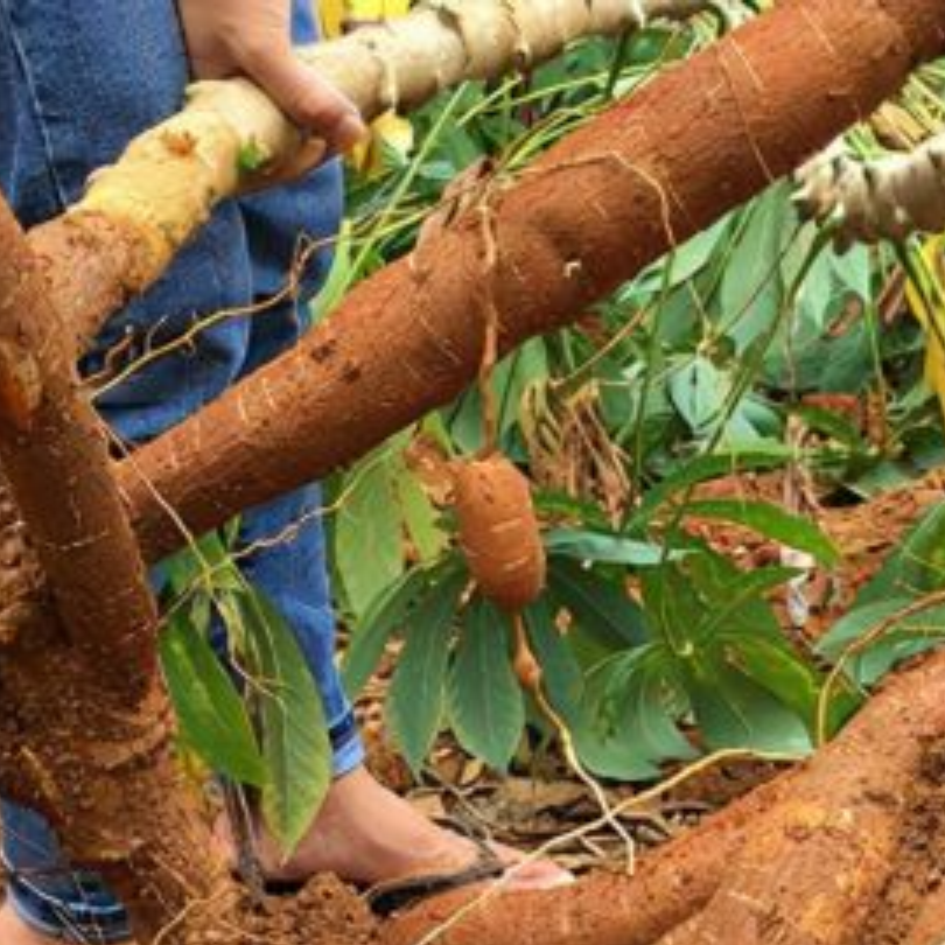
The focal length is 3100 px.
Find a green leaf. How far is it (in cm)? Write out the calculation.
Location: (285, 719)
Opposite edges: (257, 593), (295, 845)
Size in the image = sqrt((295 - 257)^2 + (845 - 593)^2) = 255 px
Actual size: about 15.3 cm
Depth = focal length * actual size / size in the image = 3100 * 15.3 / 255 = 186.0 cm
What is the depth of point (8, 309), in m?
1.371
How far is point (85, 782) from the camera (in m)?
1.591
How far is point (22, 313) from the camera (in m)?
1.378
